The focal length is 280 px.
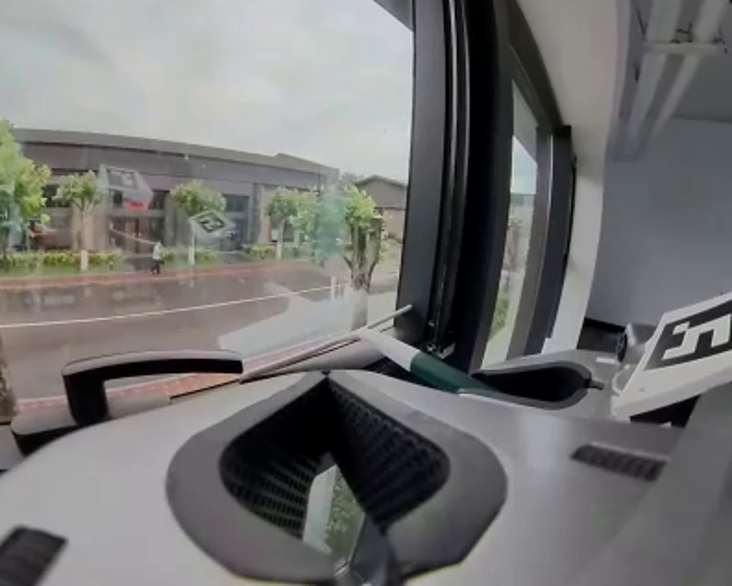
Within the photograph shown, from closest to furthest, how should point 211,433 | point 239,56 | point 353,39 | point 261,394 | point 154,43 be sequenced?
point 211,433 < point 261,394 < point 154,43 < point 239,56 < point 353,39

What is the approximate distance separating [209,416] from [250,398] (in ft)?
0.051

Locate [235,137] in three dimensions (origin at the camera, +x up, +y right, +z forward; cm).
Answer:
(14.5, -12.2, 21.6)

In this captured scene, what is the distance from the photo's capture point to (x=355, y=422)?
9.4 centimetres

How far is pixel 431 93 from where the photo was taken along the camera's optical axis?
12.66 inches

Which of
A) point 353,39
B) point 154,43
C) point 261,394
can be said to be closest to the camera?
point 261,394

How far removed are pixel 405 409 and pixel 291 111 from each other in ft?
0.958

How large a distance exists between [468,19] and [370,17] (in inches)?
5.55

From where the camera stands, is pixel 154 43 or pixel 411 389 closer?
pixel 411 389

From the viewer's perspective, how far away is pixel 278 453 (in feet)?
0.270

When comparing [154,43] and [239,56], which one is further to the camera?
[239,56]

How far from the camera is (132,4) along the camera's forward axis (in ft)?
0.334

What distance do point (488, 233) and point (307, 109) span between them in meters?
0.280

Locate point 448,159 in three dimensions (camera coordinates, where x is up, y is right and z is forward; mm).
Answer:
(171, 113, 336)

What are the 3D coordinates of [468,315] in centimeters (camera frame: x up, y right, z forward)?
(-3.4, 14.7, 40.1)

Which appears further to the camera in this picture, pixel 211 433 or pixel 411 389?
pixel 411 389

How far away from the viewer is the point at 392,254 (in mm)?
403

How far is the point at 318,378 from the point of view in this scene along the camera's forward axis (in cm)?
10.3

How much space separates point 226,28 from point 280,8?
0.071 m

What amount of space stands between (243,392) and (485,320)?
1.261ft

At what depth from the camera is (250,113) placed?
21.8 cm

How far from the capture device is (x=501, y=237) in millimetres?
372

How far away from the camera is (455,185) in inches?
13.43
